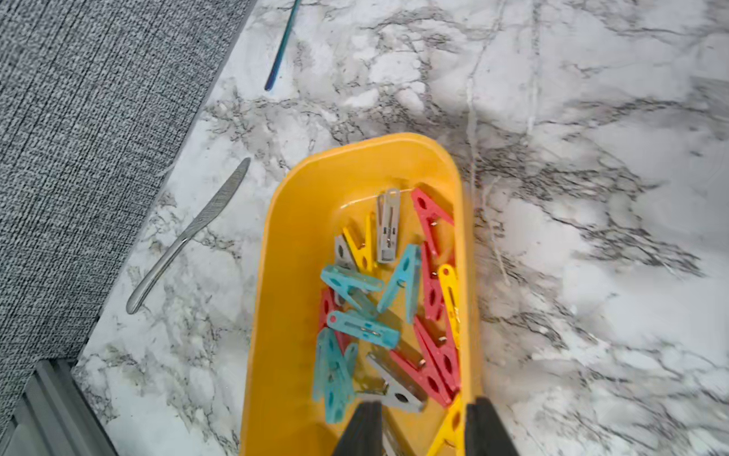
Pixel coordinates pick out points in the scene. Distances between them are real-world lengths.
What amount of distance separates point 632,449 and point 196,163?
1.661 ft

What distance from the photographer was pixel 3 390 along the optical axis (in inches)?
22.73

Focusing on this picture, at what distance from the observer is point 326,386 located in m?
0.307

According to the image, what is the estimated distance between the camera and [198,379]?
415mm

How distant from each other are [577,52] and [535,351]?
0.689 feet

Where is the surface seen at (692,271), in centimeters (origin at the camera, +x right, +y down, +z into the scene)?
(19.6, 2.4, 20.0)

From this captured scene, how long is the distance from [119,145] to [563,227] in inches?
22.42

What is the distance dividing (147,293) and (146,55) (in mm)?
293

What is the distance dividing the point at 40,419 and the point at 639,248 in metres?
0.689

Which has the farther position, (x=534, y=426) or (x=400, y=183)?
(x=400, y=183)

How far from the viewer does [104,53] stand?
51.7cm

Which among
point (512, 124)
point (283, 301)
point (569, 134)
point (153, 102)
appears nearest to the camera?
point (569, 134)

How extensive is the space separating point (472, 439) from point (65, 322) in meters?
0.675

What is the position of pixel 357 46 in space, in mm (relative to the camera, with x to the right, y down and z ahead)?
(-4, -179, 397)

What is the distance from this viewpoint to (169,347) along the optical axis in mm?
451

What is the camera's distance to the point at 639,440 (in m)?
0.201

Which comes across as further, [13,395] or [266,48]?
[13,395]

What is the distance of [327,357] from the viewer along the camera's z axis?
0.994ft

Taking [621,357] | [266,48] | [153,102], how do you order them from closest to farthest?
[621,357]
[266,48]
[153,102]

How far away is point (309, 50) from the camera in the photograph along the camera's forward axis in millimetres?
437

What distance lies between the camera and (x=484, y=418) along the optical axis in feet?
0.274

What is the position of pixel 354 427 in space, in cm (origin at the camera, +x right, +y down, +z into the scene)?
(-0.1, 4.0, 8.6)

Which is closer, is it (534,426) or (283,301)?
(534,426)
